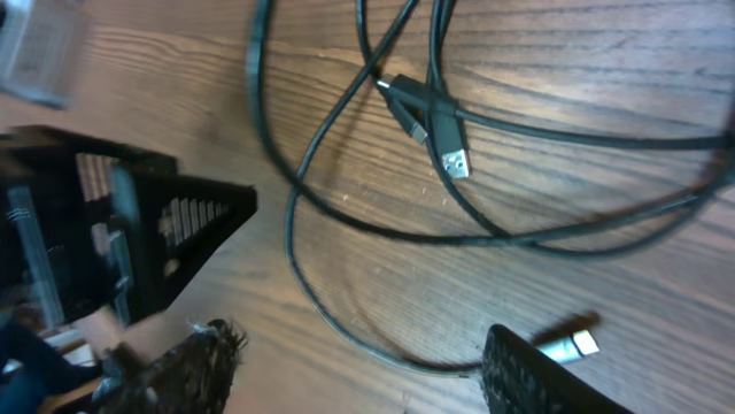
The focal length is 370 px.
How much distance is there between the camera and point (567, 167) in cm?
16.0

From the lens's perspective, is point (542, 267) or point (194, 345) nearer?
point (194, 345)

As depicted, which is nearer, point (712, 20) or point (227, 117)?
point (712, 20)

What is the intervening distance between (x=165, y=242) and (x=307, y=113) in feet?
0.387

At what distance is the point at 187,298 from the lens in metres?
0.356

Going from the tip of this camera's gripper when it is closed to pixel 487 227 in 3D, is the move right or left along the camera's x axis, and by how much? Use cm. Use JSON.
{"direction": "right", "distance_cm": 6.0}

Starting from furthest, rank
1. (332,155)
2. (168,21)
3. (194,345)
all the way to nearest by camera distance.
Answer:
1. (168,21)
2. (332,155)
3. (194,345)

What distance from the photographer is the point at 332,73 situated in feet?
0.735

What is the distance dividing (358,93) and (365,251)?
0.093 meters

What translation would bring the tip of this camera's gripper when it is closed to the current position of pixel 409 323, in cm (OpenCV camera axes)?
(2.7, 3.4, 12.2)

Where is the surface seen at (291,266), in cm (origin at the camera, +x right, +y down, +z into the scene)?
(-5.2, 4.3, 26.7)

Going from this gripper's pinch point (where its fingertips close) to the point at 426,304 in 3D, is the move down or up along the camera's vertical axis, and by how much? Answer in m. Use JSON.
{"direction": "down", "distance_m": 0.020}

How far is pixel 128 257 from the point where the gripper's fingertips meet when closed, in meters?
0.111

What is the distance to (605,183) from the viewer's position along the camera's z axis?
15.3 centimetres

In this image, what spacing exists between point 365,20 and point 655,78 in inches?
5.49

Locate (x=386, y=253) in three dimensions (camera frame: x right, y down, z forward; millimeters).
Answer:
(13, 28, 219)

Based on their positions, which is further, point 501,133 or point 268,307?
point 268,307

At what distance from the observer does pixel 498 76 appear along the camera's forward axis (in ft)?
0.561

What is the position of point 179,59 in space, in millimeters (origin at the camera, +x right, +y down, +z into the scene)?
(-156, -124, 313)

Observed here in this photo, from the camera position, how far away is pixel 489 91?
174 millimetres

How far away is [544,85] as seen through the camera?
6.33 inches

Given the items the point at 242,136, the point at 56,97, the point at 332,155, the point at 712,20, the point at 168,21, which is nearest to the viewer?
the point at 712,20

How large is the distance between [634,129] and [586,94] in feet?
0.075

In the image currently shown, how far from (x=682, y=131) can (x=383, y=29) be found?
14.3 centimetres

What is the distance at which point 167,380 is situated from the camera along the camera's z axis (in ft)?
0.212

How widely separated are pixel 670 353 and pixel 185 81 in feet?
1.175

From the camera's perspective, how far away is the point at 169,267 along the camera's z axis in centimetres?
16.9
